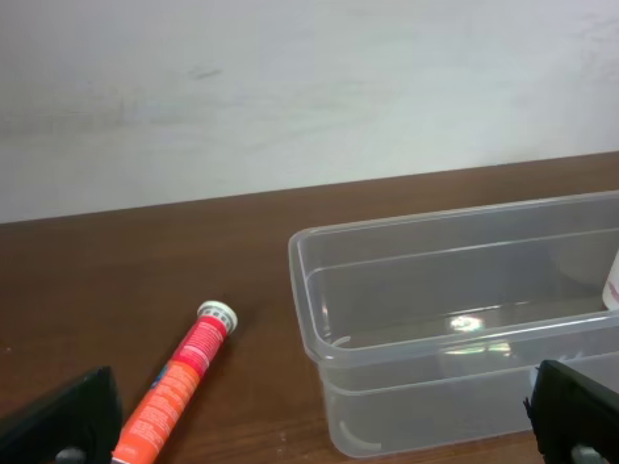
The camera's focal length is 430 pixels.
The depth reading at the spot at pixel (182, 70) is 55.3 centimetres.
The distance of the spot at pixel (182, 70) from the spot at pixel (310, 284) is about 37.6 centimetres.
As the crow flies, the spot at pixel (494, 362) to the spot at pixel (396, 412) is 6.1 centimetres.
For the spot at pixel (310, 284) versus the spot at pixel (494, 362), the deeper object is the spot at pixel (310, 284).
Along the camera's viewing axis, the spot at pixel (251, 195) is 63.3 centimetres out.
